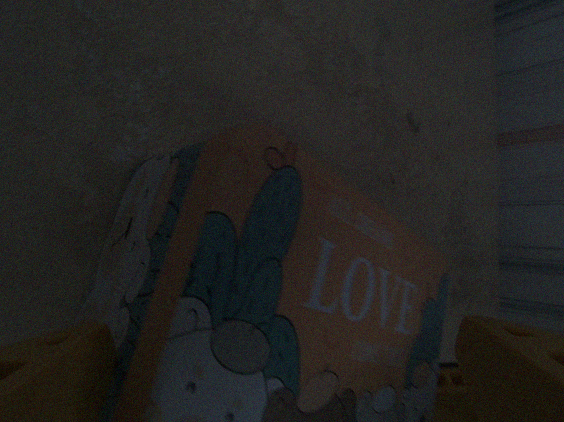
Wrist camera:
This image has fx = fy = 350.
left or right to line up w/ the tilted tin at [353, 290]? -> right
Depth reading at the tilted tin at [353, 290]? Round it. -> 14 centimeters
